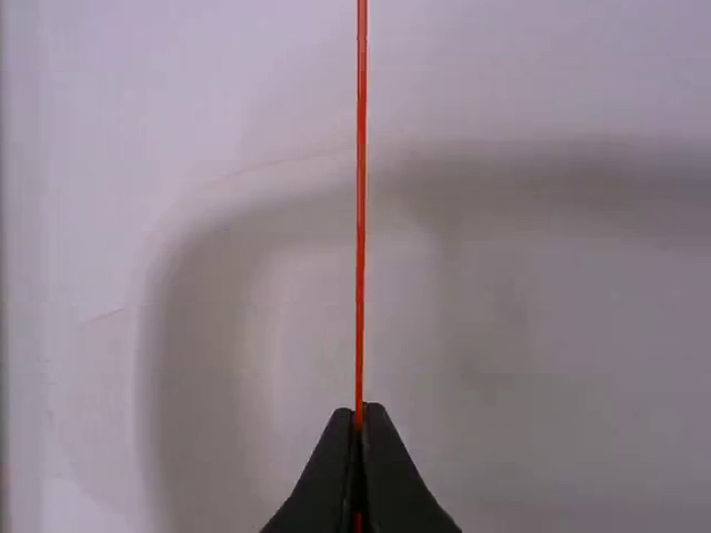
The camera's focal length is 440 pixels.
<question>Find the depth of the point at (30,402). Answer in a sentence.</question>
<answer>As far as I can tell, the point at (30,402) is 0.195 m from the camera.</answer>
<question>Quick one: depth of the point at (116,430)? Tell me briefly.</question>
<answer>The point at (116,430) sits 0.183 m from the camera.</answer>
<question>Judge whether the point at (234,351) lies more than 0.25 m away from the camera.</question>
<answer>no</answer>
